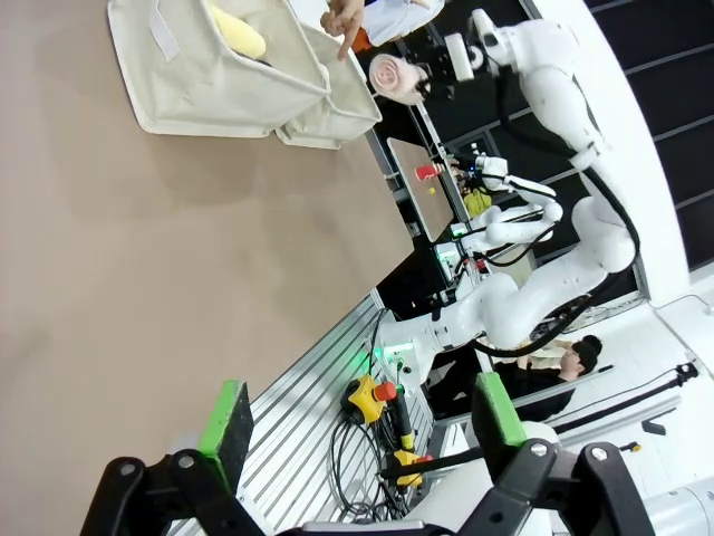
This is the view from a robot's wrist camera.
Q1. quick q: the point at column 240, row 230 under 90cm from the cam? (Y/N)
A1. Y

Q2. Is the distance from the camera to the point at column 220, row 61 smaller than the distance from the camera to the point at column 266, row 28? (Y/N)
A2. Y

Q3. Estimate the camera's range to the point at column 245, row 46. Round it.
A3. Around 53cm

